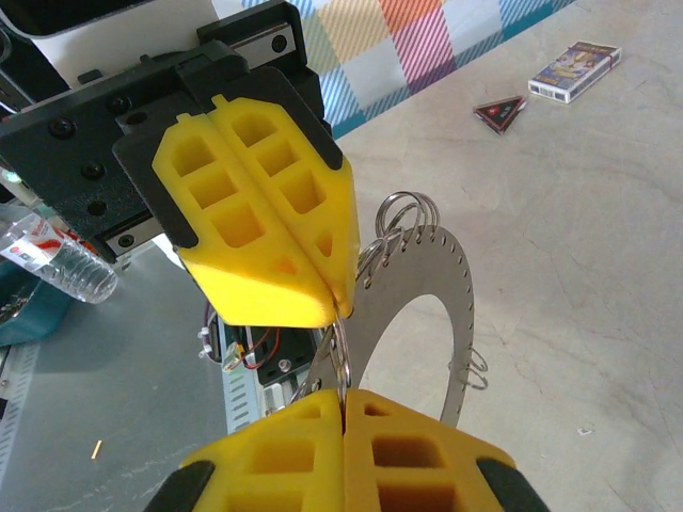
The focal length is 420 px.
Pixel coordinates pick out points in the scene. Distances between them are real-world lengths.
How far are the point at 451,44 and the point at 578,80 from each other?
0.248m

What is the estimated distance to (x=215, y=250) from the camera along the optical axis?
98mm

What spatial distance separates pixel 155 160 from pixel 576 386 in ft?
1.132

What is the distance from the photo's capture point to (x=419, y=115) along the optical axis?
615 mm

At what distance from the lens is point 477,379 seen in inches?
14.24

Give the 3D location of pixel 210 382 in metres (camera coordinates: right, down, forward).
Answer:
(-0.146, 0.145, 0.484)

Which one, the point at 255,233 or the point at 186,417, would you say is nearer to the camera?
the point at 255,233

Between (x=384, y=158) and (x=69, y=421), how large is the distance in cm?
54.8

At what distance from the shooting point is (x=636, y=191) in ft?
1.316

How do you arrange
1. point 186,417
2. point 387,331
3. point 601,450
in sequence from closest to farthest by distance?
point 601,450, point 387,331, point 186,417

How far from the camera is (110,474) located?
1.523 feet

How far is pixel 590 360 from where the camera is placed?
1.093ft

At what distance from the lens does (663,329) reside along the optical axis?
32.4 centimetres

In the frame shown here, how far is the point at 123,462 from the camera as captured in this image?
46.7cm

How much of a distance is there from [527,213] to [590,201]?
0.193 ft

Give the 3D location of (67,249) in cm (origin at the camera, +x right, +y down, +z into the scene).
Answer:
(-39.6, -1.2, 61.3)

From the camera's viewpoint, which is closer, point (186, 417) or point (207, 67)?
point (207, 67)

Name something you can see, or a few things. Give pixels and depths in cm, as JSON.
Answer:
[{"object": "small box", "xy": [574, 69], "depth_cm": 50.6}]
